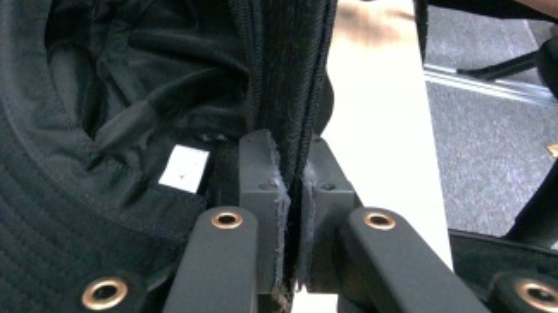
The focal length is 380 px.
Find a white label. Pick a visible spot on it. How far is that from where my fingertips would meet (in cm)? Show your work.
Where the fingertips would meet: pixel (278, 162), depth ≈ 11.4 cm
White label: pixel (185, 167), depth ≈ 21.4 cm
Forward = object depth - fingertip depth = 21.4 - 11.4 = 10.0 cm
Right of the fingertips ≈ -4.5 cm
Down from the fingertips ≈ 1.0 cm
Total distance = √(forward² + right² + down²) = √(10.0² + (-4.5)² + 1.0²) = 11.0 cm
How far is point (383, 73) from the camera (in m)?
0.291
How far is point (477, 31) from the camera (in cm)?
154.7
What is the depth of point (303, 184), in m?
0.084
